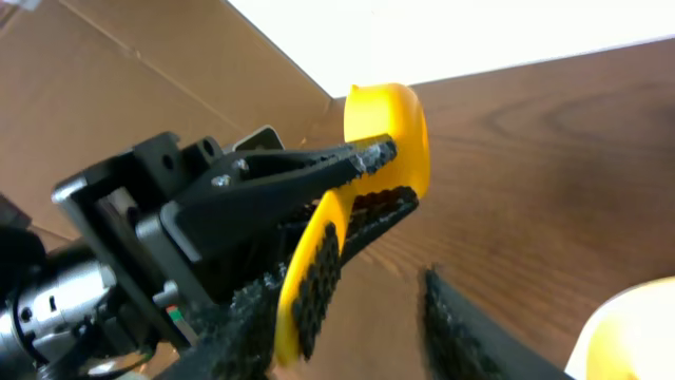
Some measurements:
* **deeper object, the spot at pixel (311, 195) vs the spot at pixel (206, 91):** The spot at pixel (206, 91).
* **depth at the spot at pixel (572, 363):** 25.7 cm.
* **true distance the spot at pixel (311, 195) to the spot at pixel (227, 133):** 74.7 cm.
* **the spot at pixel (227, 133) depth estimate:** 80.8 cm.
* **the spot at pixel (557, 49) depth (from camera):** 43.7 cm.
* **the spot at pixel (488, 238) distance to camera:** 38.4 cm.
* **direct distance the spot at pixel (206, 91)–the spot at pixel (488, 238):** 66.6 cm.
